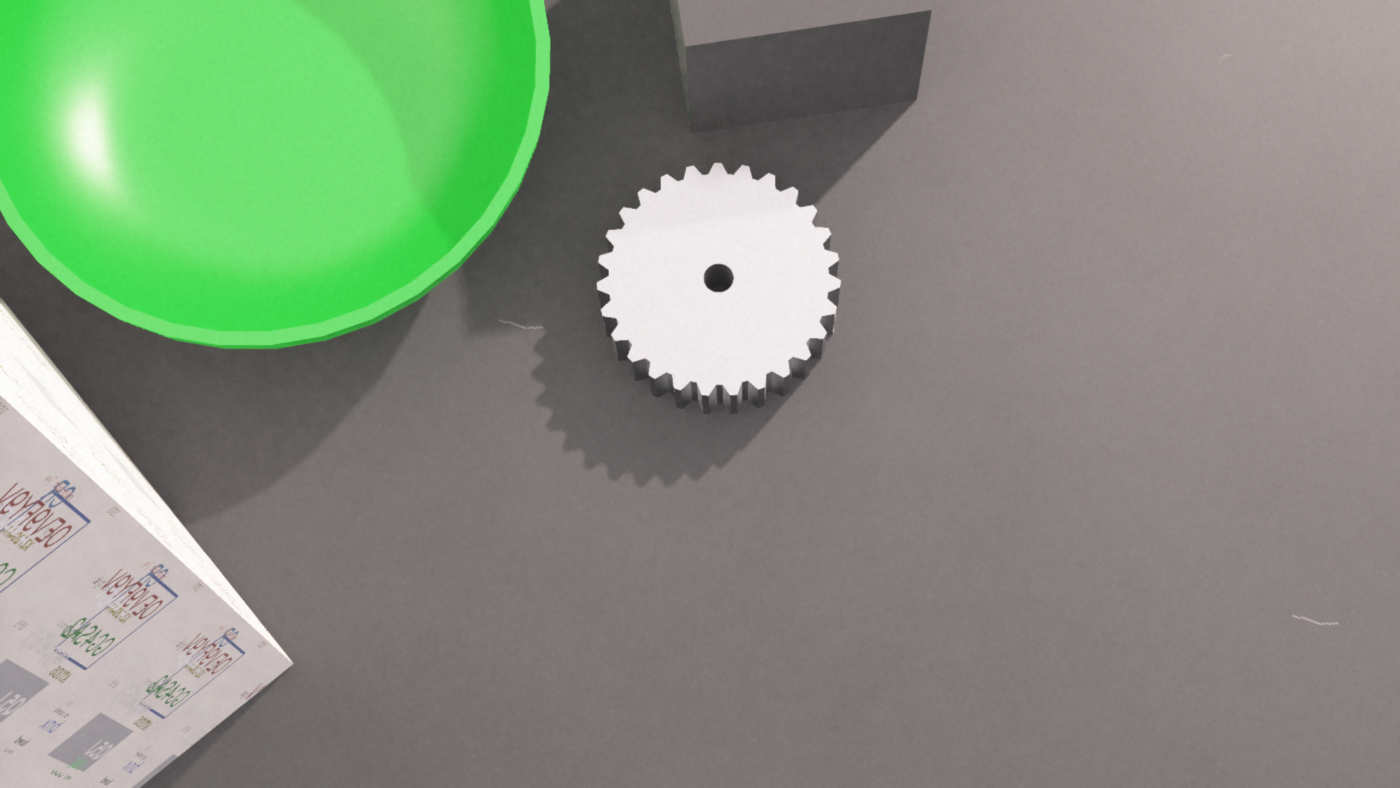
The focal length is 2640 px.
the gear @ (703,255) distance from lens ... 22.9 inches
width (the gear @ (703,255)) ... 2.1 inches
